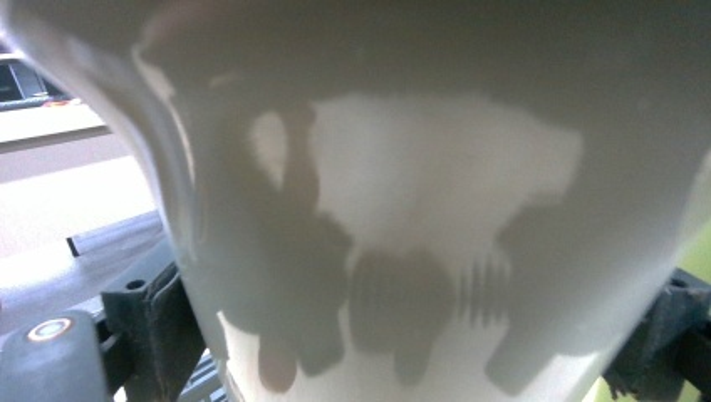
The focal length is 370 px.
Q1. Give the depth of pixel (17, 280) relative to the camera. I need it in m. Format: JSON
A1. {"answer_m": 1.703}

Q2. Tell me how far into the scene pixel (56, 292) sits, measured from the camera. I need it in m. Format: JSON
A2. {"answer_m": 1.584}

Q3. distance from camera to pixel (118, 322), in m? Format: JSON
A3. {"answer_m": 0.065}

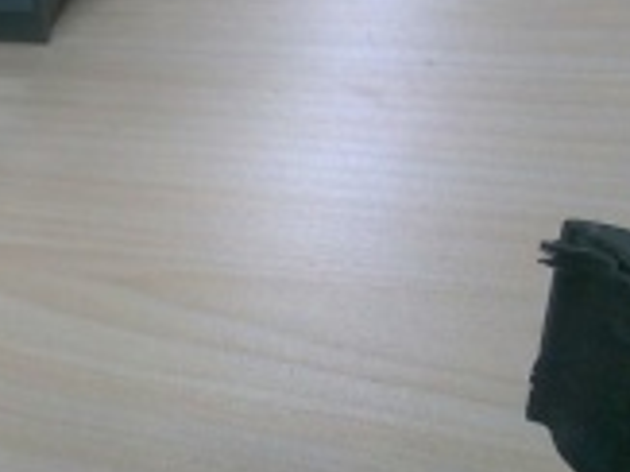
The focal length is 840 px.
Q4. Give the depth of pixel (206, 206) relative to the camera. I need it in m. Format: JSON
A4. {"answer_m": 0.217}

Q5. Tell me how far into the scene pixel (338, 392) sits, measured from the camera. I need it in m. Format: JSON
A5. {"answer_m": 0.171}

Q6. distance from camera to pixel (206, 458), in m? Format: JSON
A6. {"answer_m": 0.157}

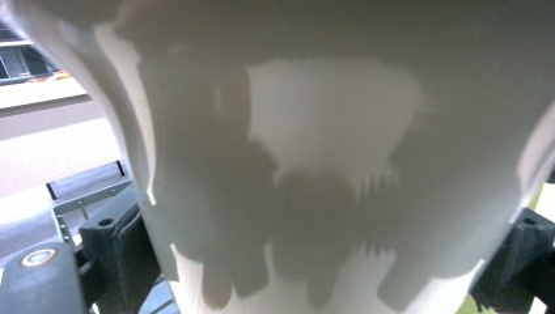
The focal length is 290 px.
Q7. Give the depth of pixel (34, 194) relative to the camera. I need it in m. Format: JSON
A7. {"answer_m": 1.892}

Q8. Tell me how far into the scene pixel (12, 168) sits, measured from the camera. I need it in m. Format: JSON
A8. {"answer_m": 1.173}

Q9. distance from camera to pixel (8, 104), in m? Format: JSON
A9. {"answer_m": 1.091}

